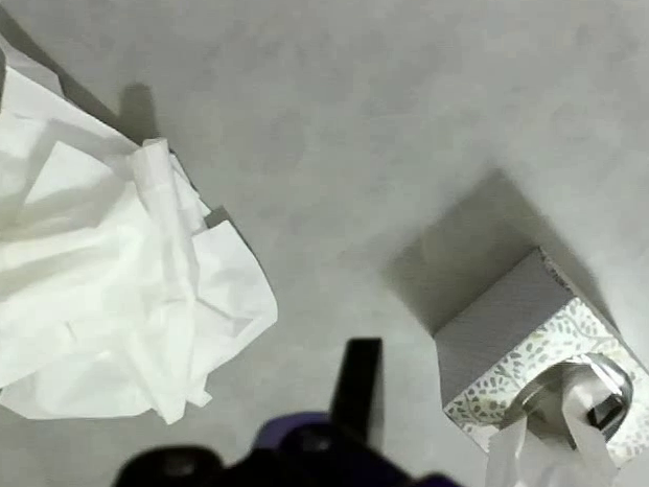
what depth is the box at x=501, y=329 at The camera is 49.7 cm from the box at x=501, y=329.
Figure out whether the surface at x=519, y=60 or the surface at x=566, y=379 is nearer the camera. The closer one is the surface at x=566, y=379.
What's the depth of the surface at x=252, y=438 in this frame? Estimated at 63.9 cm.
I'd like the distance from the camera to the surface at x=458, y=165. Somewhere near 57.2 cm.
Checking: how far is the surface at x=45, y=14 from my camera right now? The depth is 58.0 cm.
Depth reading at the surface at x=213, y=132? The depth is 58.7 cm.
